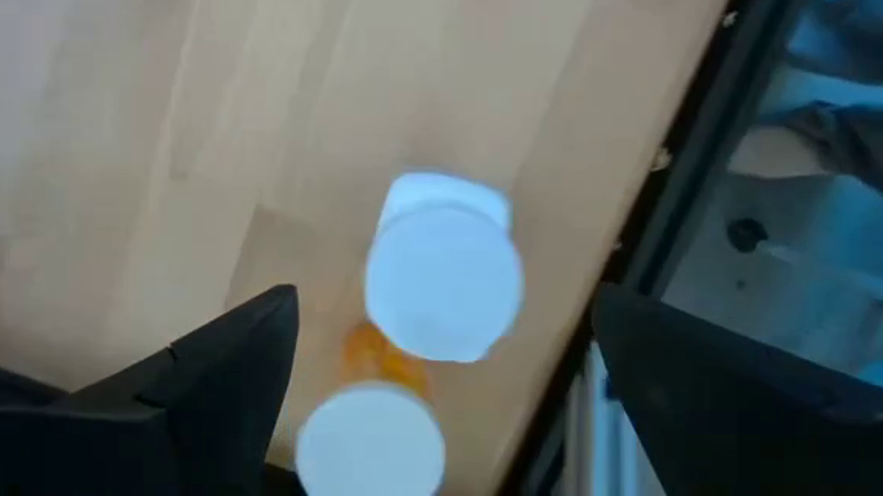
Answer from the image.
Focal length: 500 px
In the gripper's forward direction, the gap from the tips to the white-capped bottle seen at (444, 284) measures 14 mm.
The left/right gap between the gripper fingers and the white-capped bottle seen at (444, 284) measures 2 mm right.
